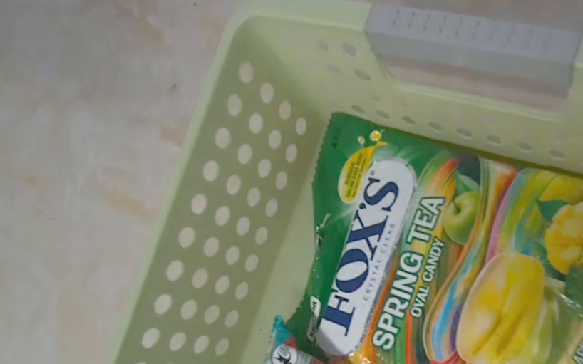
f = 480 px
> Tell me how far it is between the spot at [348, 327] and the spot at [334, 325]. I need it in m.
about 0.008 meters
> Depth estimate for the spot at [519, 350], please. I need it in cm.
about 18.2 centimeters
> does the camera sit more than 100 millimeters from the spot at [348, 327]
yes
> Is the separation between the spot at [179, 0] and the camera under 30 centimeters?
no
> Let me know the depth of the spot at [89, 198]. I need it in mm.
about 382 millimeters
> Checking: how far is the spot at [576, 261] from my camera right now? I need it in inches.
about 7.1 inches
